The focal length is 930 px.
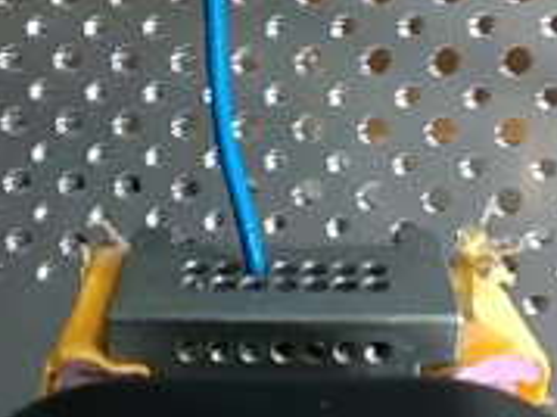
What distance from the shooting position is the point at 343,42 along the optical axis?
27.8 centimetres

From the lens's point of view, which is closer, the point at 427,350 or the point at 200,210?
the point at 427,350

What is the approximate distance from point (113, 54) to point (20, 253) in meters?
0.076

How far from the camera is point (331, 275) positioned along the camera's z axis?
0.118 meters

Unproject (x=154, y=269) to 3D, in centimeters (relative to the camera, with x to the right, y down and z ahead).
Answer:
(-1.6, 0.8, 12.1)

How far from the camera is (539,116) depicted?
26.7cm

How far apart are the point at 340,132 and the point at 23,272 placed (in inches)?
4.72

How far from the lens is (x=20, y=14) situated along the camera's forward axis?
0.996 feet

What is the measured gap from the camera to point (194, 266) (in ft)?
0.396

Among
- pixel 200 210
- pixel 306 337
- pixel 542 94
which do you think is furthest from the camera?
pixel 200 210

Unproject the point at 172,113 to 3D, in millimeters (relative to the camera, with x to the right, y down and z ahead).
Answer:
(-33, -30, 295)

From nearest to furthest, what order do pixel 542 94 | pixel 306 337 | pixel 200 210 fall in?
pixel 306 337 → pixel 542 94 → pixel 200 210

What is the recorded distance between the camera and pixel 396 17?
273mm

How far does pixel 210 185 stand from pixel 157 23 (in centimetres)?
5.3

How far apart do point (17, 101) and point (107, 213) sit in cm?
4.8

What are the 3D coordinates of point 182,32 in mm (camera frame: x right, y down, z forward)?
(-30, -55, 290)

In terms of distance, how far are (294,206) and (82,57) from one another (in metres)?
0.084

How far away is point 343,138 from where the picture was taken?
0.926ft

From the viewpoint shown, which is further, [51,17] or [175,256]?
[51,17]

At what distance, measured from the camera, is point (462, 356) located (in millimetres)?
112

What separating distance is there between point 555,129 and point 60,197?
0.158 meters

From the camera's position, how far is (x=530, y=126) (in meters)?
0.268

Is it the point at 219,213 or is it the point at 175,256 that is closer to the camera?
the point at 175,256
